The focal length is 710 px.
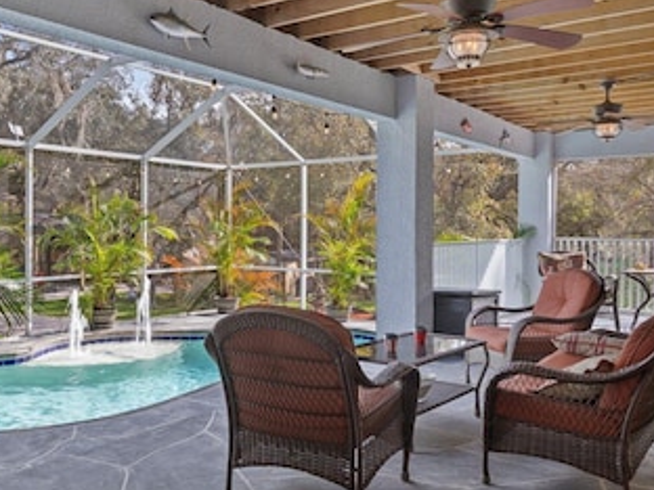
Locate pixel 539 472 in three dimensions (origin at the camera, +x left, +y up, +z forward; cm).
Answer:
(-110, -119, 381)

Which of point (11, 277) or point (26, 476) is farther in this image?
point (11, 277)

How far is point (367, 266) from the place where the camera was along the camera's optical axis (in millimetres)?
9992

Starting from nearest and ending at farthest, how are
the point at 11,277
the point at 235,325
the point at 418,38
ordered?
the point at 235,325 → the point at 418,38 → the point at 11,277

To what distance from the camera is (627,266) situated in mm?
11374

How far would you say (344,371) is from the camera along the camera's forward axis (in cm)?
299

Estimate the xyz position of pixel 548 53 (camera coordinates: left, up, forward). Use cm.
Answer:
(-191, 167, 636)

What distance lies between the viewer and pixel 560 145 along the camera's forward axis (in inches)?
439

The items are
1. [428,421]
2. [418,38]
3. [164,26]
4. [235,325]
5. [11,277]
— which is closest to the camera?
[235,325]

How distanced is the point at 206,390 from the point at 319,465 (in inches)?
96.7

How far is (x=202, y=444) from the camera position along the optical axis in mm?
4120

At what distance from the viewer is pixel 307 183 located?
434 inches

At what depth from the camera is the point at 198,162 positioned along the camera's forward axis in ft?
34.6

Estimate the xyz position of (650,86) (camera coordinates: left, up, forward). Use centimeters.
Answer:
(-345, 170, 794)

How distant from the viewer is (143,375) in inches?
274

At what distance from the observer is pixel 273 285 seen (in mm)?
10779

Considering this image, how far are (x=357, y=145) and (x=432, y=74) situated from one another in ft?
23.1

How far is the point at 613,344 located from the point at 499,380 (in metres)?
1.45

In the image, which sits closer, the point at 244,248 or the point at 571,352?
the point at 571,352

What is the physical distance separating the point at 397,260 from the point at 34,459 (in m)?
3.97

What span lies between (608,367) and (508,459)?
32.9 inches

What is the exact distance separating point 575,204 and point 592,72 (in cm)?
974

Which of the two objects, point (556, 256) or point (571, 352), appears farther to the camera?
point (556, 256)
